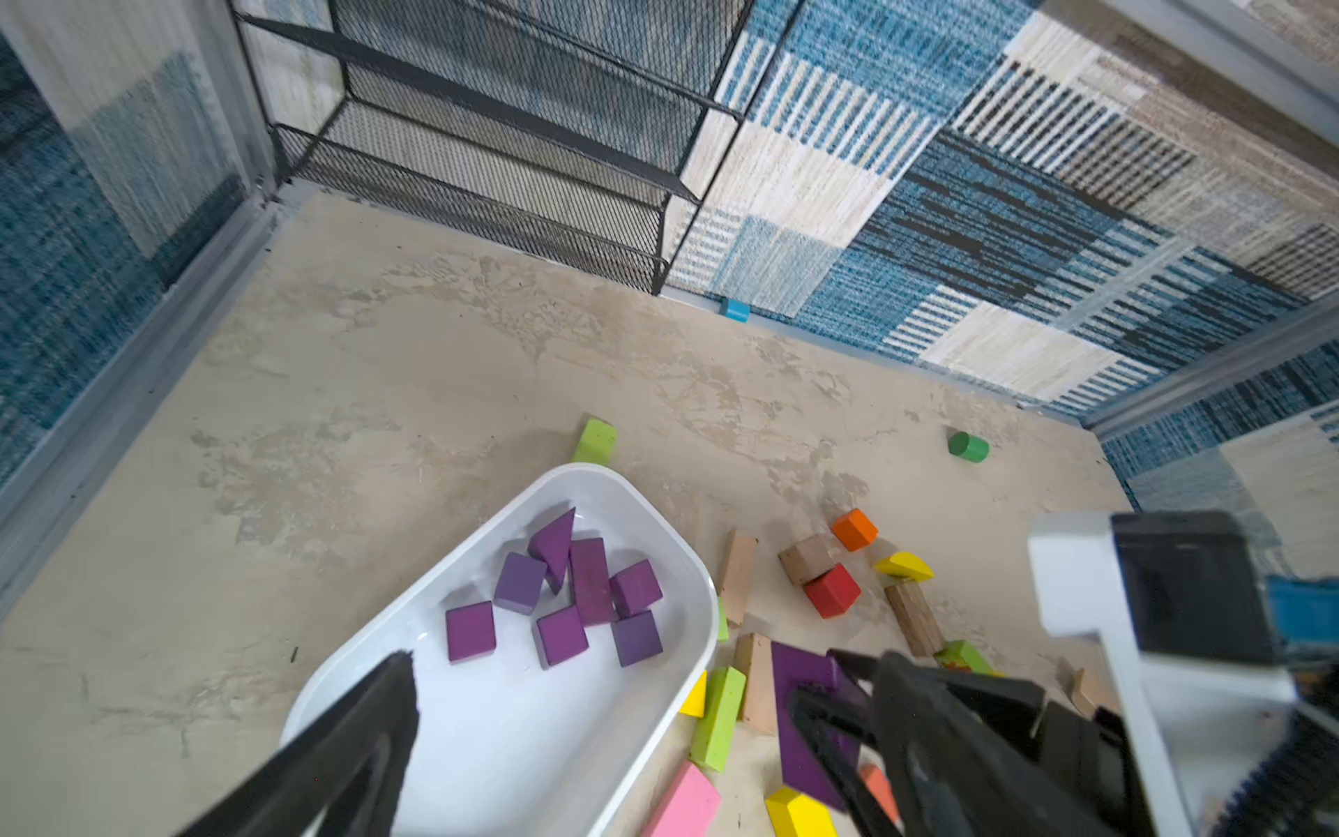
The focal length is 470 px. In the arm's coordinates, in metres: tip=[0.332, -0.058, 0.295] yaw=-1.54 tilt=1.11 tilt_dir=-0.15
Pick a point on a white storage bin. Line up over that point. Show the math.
White storage bin: pixel (508, 725)
Spot straight below the gripper: (512, 729)
Gap right in the image ≈ -0.003 m
Gap up in the image ≈ 0.002 m
Image right, in the arm's axes = (cos(yaw), sin(yaw)) = (cos(-1.54), sin(-1.54)) = (0.031, -1.000)
Image up, in the arm's axes = (-sin(yaw), cos(yaw)) = (1.000, 0.031)
Move = gap right * image right + gap up * image up = -0.003 * (0.031, -1.000) + 0.002 * (1.000, 0.031) = (0.002, 0.003) m
Target = tip + move = (0.332, -0.058) + (0.002, 0.003) = (0.334, -0.055) m
Length of the move = sqrt(0.002^2 + 0.003^2) = 0.004 m
Lined up before moving (within 0.02 m)? 0.004 < 0.02, so yes
